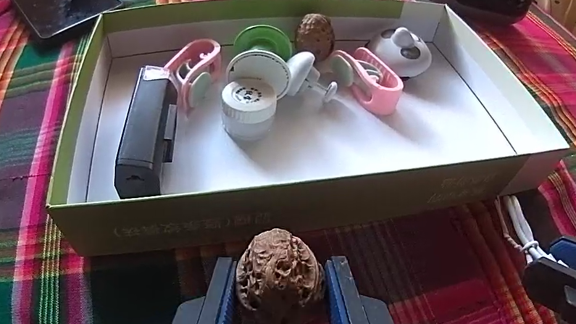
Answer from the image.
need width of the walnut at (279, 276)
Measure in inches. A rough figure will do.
Close to 1 inch.
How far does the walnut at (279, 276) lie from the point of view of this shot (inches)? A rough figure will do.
4 inches.
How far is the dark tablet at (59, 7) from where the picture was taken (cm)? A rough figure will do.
About 26 centimeters from the camera.
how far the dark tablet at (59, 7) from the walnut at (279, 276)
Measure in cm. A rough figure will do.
I get 30 centimeters.
